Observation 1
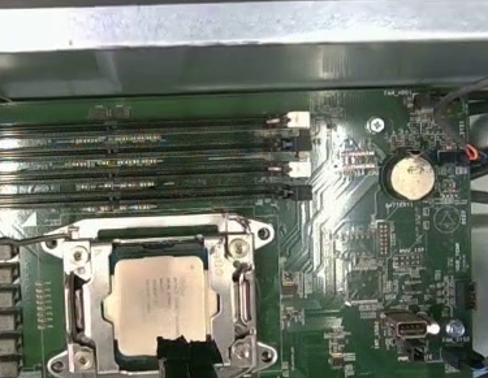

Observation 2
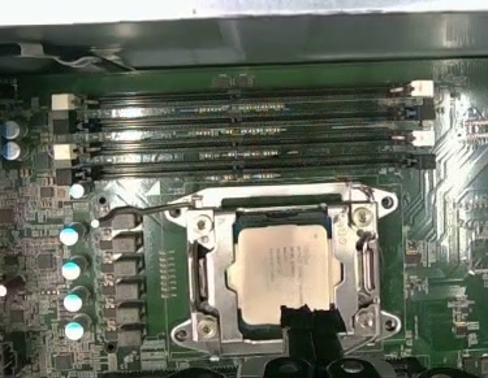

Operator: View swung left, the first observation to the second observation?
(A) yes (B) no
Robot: (A)
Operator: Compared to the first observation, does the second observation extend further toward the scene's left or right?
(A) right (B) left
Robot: (B)
